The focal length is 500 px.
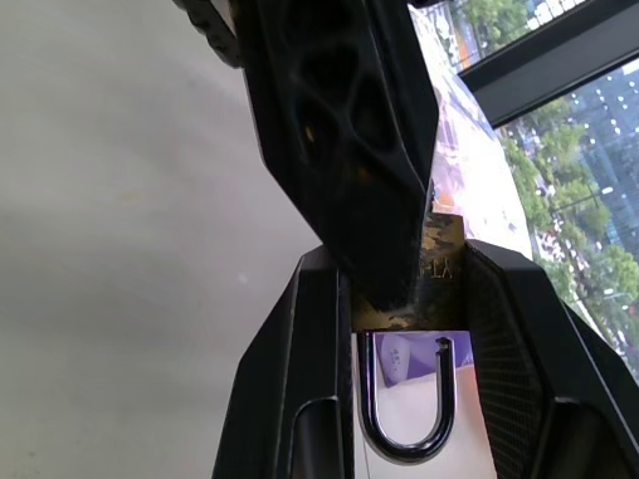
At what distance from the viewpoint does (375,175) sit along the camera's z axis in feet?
0.261

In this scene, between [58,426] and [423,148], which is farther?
[58,426]

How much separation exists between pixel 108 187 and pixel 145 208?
0.020m

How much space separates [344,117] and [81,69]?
23.8 cm

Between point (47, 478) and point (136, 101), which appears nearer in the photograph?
point (47, 478)

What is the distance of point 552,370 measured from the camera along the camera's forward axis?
6.1 centimetres

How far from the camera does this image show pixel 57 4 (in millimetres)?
271

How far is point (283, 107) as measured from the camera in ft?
0.256

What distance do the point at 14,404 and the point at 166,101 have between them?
194mm

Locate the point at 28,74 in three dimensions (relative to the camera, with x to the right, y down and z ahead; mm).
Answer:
(-139, -79, 237)

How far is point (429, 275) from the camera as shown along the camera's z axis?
9.0 centimetres

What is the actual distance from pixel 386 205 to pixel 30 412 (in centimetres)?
16.0

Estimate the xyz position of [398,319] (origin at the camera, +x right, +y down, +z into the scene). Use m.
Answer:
(0.014, 0.014, 0.087)

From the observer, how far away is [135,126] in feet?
0.904

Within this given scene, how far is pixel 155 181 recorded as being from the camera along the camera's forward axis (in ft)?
0.883

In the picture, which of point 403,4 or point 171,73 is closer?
point 403,4

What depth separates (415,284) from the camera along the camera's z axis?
8.1 centimetres

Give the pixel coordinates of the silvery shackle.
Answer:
(408, 401)
